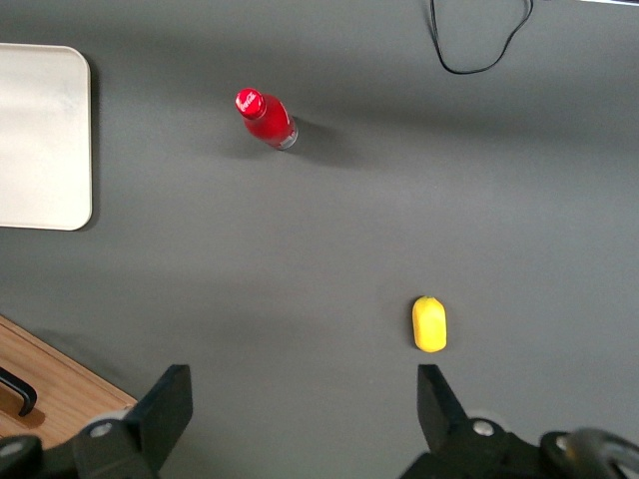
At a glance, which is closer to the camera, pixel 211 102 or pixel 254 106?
pixel 254 106

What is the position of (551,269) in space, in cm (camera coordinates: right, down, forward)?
(33.1, 4.9, 58.4)

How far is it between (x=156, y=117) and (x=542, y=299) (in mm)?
621

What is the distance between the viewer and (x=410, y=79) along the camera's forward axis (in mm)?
550

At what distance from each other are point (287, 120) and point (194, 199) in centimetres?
20.1

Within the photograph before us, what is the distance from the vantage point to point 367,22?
0.54m

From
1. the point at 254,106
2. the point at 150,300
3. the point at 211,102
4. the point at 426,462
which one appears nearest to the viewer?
the point at 426,462

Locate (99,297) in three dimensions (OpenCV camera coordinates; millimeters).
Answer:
(-342, 93, 603)

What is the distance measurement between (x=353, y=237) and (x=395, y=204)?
0.08 m

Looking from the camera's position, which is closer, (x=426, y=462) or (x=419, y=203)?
(x=426, y=462)

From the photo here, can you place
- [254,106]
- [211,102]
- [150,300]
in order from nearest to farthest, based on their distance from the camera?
[254,106]
[211,102]
[150,300]

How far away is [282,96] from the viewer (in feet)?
1.83

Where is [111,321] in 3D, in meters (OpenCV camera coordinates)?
(-0.326, 0.130, 0.607)

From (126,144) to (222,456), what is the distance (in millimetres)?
504

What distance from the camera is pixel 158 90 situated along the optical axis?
561 millimetres

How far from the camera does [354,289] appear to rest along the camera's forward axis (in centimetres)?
59.2

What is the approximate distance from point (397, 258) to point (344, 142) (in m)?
0.19

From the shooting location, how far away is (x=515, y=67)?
0.55 metres

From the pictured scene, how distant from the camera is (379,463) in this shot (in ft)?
2.08

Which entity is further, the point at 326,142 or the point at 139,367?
the point at 139,367

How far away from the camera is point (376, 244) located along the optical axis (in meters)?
0.58

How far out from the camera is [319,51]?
546 mm

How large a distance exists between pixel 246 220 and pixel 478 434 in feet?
1.67
